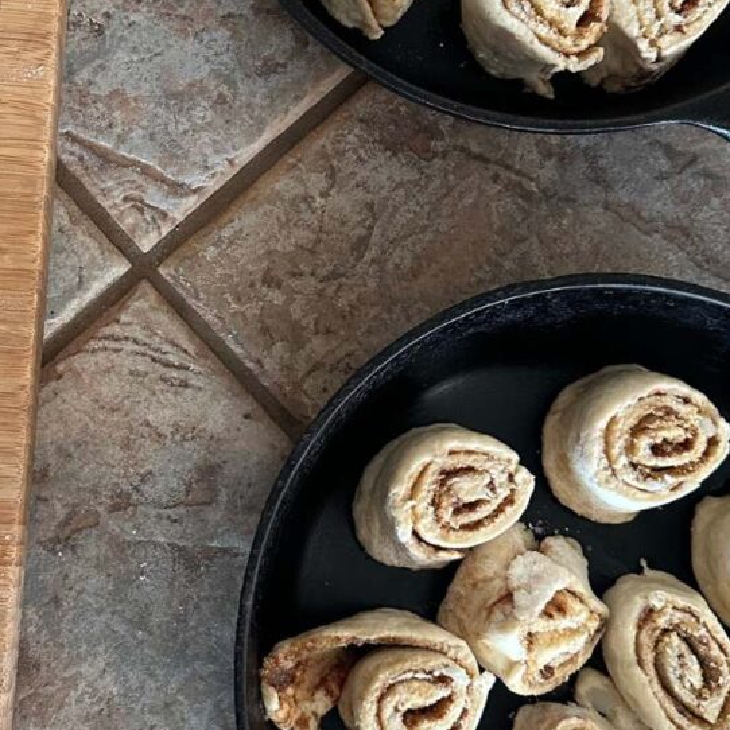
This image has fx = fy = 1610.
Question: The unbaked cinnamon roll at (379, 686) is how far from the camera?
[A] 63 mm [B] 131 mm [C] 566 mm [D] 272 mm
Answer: C

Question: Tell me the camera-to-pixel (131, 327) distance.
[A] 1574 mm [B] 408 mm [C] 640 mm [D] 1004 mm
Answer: C

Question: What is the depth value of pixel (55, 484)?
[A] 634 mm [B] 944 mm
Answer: A

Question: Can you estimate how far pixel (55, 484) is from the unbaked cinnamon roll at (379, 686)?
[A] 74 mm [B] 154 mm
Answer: B

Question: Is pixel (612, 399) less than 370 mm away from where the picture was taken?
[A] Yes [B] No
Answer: B

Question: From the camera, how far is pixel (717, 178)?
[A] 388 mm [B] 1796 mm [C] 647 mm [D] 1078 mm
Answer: C

